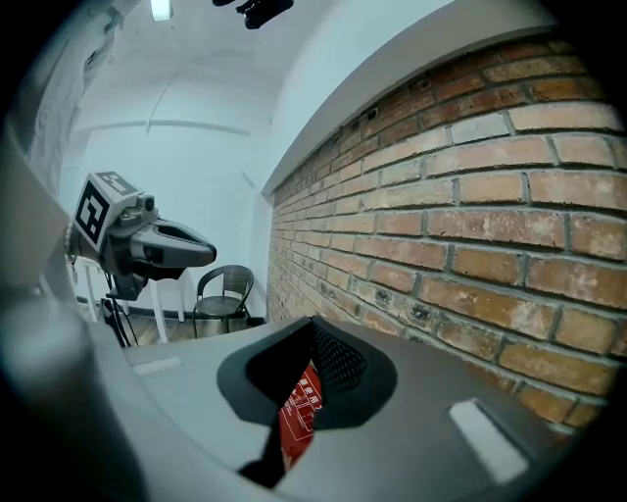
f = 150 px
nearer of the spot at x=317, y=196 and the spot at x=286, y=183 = the spot at x=317, y=196
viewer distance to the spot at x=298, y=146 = 23.0 inches
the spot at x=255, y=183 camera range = 56.8 inches
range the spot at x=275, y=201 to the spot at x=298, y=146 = 33.0 inches
